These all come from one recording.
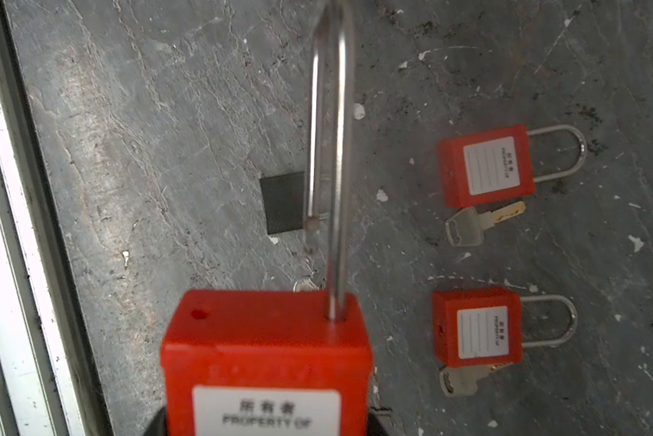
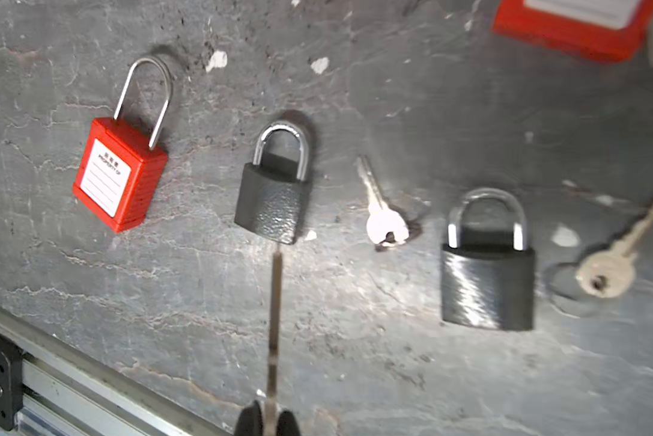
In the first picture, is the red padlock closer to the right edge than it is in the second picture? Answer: Yes
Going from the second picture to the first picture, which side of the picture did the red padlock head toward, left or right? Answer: Right
